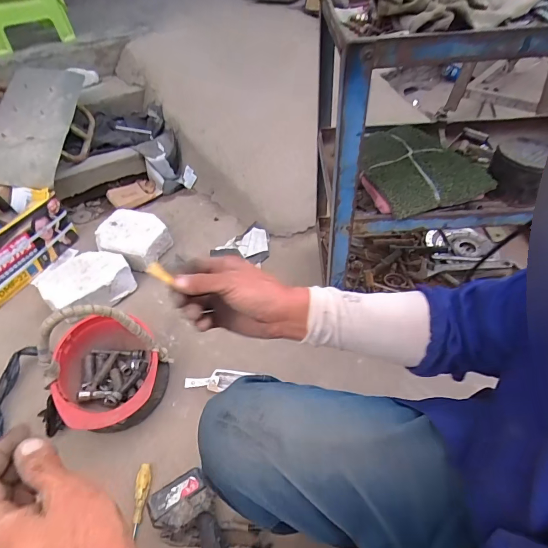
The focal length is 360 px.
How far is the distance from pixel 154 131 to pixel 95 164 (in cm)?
31.8

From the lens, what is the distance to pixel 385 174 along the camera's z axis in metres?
0.765

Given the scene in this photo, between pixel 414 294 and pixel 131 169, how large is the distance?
152.6cm

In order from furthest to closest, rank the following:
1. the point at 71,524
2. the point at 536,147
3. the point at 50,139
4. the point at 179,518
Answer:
1. the point at 50,139
2. the point at 536,147
3. the point at 179,518
4. the point at 71,524

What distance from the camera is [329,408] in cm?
39.3

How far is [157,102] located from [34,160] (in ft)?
2.119

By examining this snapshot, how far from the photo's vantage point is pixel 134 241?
1255 mm

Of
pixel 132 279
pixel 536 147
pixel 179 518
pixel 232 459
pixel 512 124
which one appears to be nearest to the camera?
pixel 232 459

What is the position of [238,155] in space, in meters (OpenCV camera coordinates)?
(-0.157, -0.516, 1.566)

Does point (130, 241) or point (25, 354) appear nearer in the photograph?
point (25, 354)

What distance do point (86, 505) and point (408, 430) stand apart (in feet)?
1.019

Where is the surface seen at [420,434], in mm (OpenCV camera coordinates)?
(161, 176, 394)

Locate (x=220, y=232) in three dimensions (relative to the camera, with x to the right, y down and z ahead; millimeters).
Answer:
(-206, -162, 1390)

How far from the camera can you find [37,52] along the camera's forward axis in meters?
1.841

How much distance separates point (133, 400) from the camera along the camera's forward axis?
78.6 cm

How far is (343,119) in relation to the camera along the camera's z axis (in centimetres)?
57.8

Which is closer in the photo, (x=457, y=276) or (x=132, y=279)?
(x=457, y=276)

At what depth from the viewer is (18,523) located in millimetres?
234

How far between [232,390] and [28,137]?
1.550 m

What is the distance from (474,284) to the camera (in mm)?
425

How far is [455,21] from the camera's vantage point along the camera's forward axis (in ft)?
1.732

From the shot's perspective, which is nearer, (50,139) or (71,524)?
(71,524)

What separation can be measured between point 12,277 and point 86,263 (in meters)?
0.280
